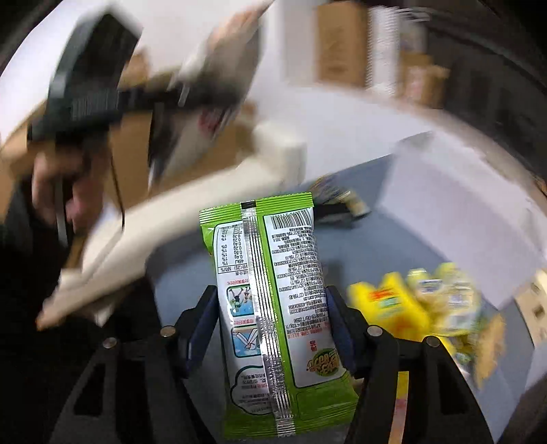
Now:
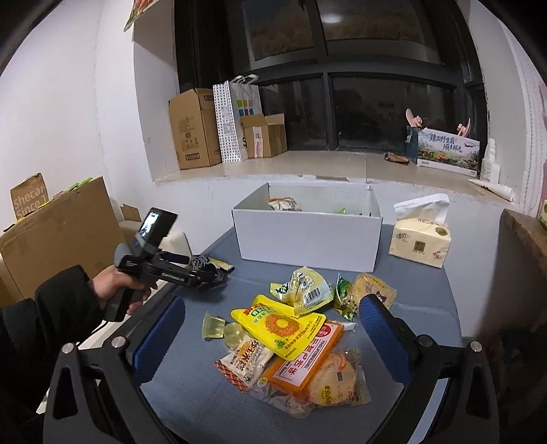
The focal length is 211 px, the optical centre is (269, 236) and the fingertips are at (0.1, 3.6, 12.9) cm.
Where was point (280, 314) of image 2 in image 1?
[413, 322]
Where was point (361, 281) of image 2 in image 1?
[497, 325]
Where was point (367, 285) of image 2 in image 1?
[498, 334]
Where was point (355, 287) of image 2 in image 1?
[491, 331]
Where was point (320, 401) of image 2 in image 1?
out of view
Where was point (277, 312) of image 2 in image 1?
[411, 317]
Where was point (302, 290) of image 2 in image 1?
[451, 305]
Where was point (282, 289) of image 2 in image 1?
[426, 285]
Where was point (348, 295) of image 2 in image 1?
[480, 337]
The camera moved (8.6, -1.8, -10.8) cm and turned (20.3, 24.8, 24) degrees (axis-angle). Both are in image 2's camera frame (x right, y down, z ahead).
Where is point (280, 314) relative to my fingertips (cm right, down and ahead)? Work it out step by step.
In image 1: (413, 322)
Lens distortion: too large to triangulate
Depth ≈ 30.2 cm
Right of the camera ≈ 1.7 cm
Down from the camera ≈ 11.8 cm
From the fingertips = (right, down, depth) - fingertips = (1.7, 11.8, 30.2) - (0.1, 3.6, 12.9) = (1.6, 8.2, 17.3) cm
Would closing now pinch that exact spot? no
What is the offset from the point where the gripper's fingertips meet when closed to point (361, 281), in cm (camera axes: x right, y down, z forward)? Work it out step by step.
In image 1: (497, 325)
Lens distortion: too large to triangulate
Depth ≈ 30.2 cm
Right of the camera ≈ 14.3 cm
Down from the camera ≈ 7.0 cm
From the fingertips = (right, down, depth) - fingertips = (14.3, 7.0, 30.2) - (0.1, 3.6, 12.9) = (14.2, 3.4, 17.3) cm
Would closing now pinch that exact spot? no
